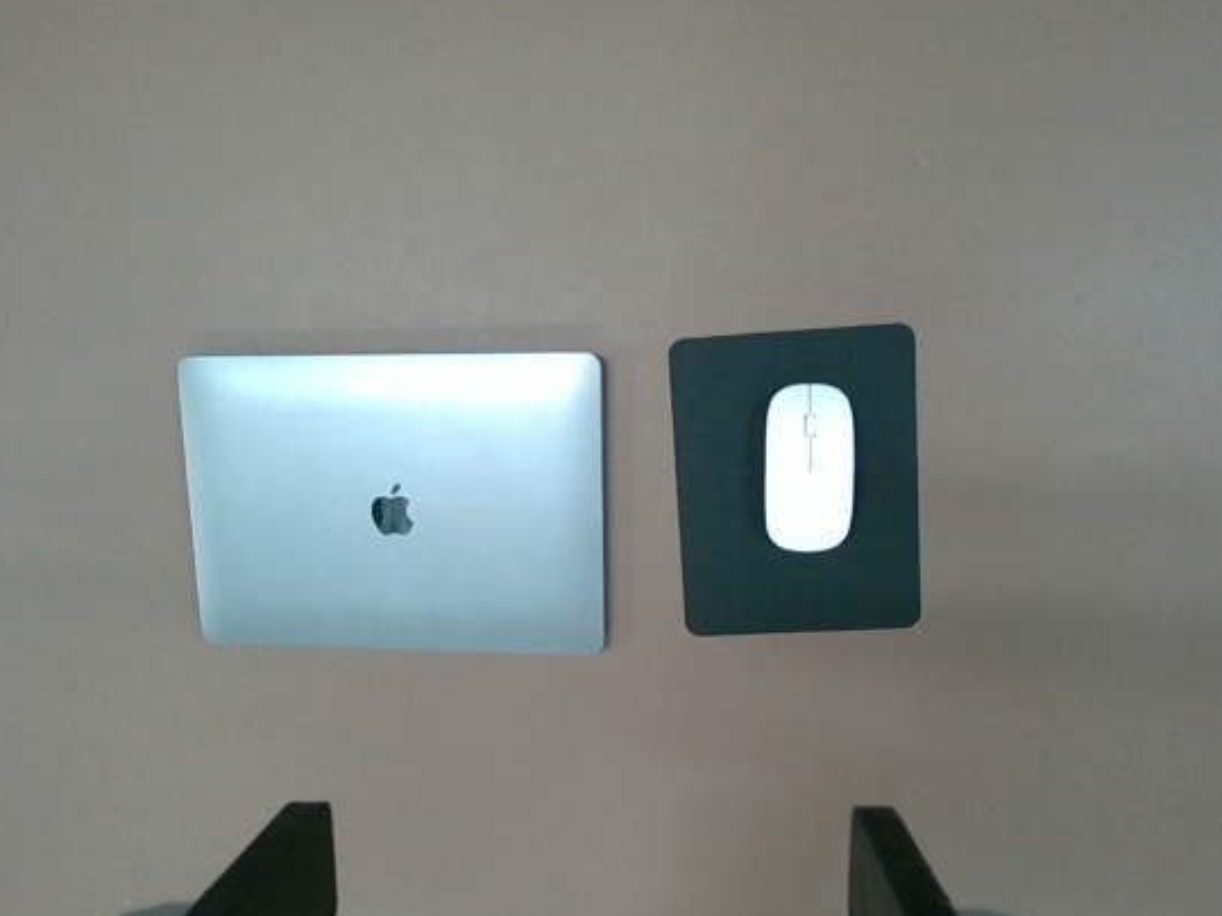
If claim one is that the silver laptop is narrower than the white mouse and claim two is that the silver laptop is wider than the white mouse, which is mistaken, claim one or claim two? claim one
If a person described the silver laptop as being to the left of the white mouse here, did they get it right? yes
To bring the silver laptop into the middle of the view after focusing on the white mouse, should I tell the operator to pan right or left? left
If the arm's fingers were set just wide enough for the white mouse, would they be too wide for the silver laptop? no
